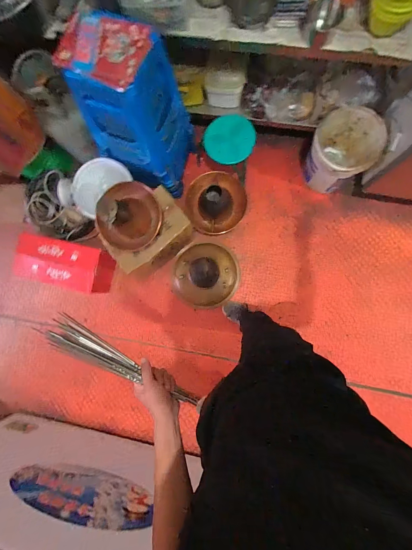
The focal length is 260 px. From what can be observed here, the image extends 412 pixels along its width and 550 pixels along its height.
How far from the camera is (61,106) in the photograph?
44.88 inches

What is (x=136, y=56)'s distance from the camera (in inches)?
35.36

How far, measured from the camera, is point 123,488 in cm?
112.0

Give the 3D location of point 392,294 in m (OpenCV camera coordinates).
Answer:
(1.054, 0.111, 1.445)

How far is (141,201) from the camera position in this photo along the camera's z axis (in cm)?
115.6

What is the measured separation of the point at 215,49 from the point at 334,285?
1360 mm

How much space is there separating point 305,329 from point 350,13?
1.391 m

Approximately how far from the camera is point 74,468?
3.781 feet

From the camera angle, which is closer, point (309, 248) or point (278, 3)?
point (278, 3)

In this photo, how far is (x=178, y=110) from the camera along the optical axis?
1224 mm

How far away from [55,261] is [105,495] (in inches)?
46.23

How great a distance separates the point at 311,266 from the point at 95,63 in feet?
4.547

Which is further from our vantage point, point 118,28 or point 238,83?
point 238,83

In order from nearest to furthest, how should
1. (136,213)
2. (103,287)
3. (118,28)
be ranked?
1. (118,28)
2. (136,213)
3. (103,287)

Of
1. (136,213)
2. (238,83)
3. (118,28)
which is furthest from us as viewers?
(238,83)

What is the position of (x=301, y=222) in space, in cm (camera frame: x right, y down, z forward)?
(59.4, -32.9, 159.1)

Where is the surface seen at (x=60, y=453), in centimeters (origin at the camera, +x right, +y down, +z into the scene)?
(-81.4, 99.9, 143.0)

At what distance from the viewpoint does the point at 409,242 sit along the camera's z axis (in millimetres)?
1478

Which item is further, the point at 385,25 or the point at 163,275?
the point at 163,275

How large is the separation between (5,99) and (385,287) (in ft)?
7.131

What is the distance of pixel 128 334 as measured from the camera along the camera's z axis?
1603 mm

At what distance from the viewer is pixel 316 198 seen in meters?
1.573

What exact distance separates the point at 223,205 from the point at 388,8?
918 millimetres
